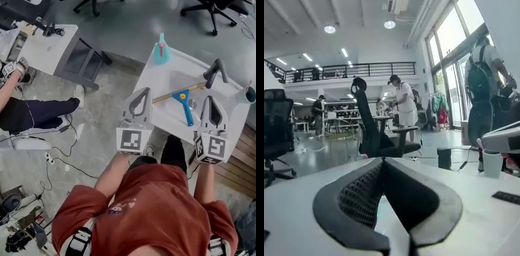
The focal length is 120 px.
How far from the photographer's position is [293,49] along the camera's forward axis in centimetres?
498.8

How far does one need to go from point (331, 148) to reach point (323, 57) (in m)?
5.875

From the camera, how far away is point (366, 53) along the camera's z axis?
609.5cm

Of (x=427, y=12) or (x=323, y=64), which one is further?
(x=323, y=64)

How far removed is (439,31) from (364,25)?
4249 millimetres

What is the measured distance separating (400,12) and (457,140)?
19.583 feet

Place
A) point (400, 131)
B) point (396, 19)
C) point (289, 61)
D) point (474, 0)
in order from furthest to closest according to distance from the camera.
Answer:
1. point (289, 61)
2. point (396, 19)
3. point (474, 0)
4. point (400, 131)

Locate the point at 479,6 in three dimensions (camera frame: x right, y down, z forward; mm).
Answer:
(2318, -2819, 1746)

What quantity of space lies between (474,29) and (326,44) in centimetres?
725.2

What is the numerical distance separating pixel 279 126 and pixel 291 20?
7347 millimetres

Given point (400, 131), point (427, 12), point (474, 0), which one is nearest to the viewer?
point (400, 131)

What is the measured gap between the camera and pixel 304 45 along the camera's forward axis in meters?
5.100

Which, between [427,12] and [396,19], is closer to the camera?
[427,12]

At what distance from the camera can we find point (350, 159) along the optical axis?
232.6cm

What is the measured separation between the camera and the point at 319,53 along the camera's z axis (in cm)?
559.7

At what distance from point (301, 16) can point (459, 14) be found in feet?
25.034

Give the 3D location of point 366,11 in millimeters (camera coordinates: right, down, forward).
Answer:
(-1199, -5722, 4303)

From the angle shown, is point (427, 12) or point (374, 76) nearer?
point (427, 12)

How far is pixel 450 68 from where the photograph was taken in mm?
4432

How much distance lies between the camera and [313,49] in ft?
17.380

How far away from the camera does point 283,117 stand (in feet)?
4.263

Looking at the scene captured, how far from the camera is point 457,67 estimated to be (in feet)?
13.063

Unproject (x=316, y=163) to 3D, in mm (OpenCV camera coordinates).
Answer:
(-1349, 694, 2053)
